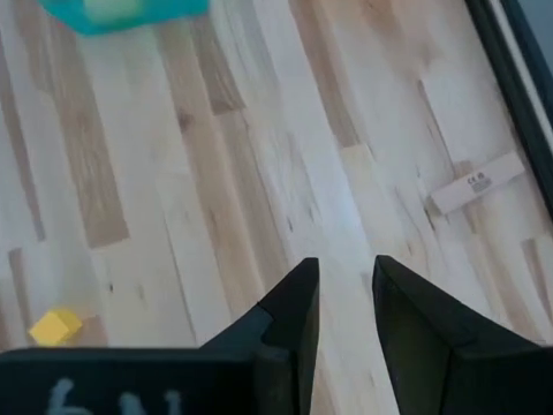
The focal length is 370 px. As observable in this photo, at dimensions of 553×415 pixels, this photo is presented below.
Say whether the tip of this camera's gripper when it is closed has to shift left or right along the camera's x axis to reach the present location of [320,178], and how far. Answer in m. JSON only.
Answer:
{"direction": "right", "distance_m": 0.034}

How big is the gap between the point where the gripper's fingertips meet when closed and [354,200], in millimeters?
345

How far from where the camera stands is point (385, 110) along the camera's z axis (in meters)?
0.459

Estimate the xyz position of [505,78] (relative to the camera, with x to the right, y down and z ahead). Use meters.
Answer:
(0.289, -0.163, 0.449)

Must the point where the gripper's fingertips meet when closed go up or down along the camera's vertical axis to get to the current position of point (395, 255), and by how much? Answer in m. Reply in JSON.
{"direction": "down", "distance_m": 0.037}

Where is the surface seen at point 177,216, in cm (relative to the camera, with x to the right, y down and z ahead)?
(-11.3, 1.0, 44.9)

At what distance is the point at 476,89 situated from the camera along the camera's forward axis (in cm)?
45.8

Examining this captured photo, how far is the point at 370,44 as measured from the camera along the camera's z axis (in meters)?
0.473

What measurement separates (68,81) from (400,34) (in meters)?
0.419

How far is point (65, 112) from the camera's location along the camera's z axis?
0.473m

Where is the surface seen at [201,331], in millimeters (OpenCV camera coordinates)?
(-83, 139, 427)

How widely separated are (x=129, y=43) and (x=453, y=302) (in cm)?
51.6

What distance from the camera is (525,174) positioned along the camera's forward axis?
0.439m

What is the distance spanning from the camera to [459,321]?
65mm

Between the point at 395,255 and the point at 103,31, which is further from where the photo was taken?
the point at 103,31

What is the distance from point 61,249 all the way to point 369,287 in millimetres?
355

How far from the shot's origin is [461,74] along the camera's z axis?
1.516 feet

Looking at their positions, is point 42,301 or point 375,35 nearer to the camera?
point 42,301

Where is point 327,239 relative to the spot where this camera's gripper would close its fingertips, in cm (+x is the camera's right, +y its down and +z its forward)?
(4.1, 1.8, 33.0)

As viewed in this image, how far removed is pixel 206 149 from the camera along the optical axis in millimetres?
460

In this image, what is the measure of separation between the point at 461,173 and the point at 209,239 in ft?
1.033

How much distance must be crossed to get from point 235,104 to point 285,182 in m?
0.115

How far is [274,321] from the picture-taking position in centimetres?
6.8
